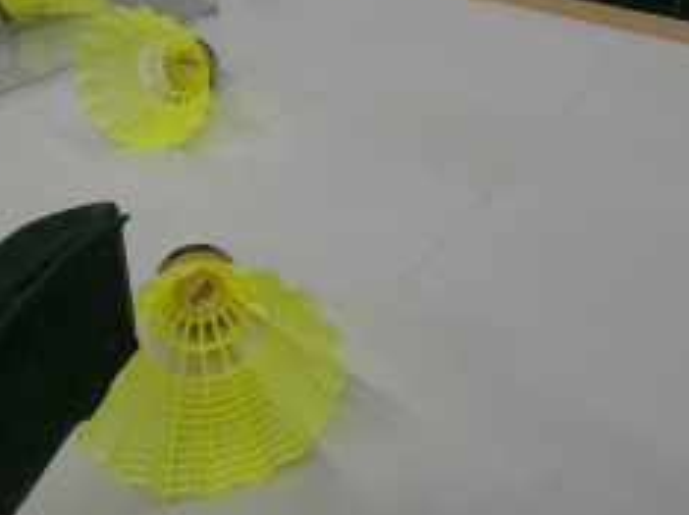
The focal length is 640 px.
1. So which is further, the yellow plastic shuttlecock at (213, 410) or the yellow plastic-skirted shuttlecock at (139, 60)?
The yellow plastic-skirted shuttlecock
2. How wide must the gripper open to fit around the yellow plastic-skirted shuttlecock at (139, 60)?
0.061 m
